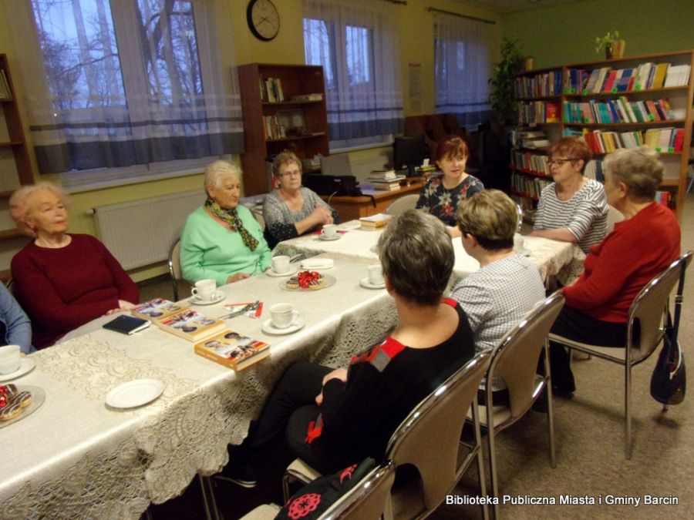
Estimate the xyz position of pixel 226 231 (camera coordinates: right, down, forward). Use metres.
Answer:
(-0.59, -0.14, 2.47)

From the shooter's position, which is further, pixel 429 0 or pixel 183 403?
pixel 429 0

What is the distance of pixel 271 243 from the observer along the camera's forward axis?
119 inches

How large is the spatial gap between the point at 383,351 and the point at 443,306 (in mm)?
238

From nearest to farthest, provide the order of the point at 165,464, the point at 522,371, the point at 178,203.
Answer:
1. the point at 165,464
2. the point at 522,371
3. the point at 178,203

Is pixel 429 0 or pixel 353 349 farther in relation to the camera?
pixel 429 0

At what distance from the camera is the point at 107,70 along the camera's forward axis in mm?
3879

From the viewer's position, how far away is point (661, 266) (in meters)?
1.84

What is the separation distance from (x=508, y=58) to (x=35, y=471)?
25.0ft

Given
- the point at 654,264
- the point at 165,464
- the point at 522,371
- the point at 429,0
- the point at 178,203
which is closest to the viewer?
the point at 165,464

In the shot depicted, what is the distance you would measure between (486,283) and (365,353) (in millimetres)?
470

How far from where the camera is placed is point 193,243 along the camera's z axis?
7.83ft

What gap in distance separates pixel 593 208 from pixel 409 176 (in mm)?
2694

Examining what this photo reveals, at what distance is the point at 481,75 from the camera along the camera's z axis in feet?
26.7

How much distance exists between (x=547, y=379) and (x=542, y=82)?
4975 millimetres

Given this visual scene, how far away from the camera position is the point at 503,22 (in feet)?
28.4

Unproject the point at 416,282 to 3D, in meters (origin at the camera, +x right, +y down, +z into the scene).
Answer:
(0.17, 0.05, 1.20)

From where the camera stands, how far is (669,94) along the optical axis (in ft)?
15.8

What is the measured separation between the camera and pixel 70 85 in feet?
12.2

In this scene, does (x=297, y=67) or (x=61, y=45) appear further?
(x=297, y=67)

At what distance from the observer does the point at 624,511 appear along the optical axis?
1673 millimetres

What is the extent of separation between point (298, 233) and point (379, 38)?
4.24m

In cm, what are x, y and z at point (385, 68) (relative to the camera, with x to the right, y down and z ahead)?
(48, -241, 629)
